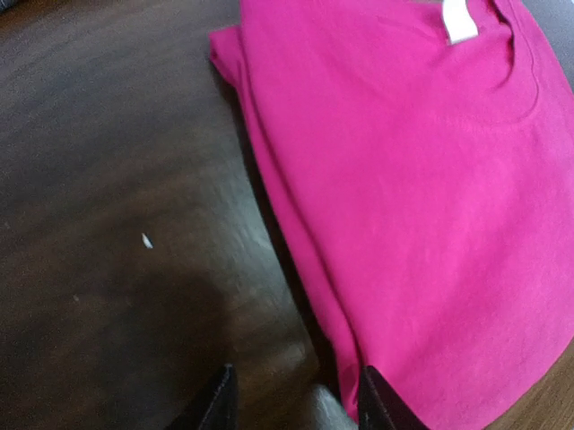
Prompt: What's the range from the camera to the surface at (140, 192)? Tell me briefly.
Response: The camera is separated from the surface at (140, 192) by 4.2in.

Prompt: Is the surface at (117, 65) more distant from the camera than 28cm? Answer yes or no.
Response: No

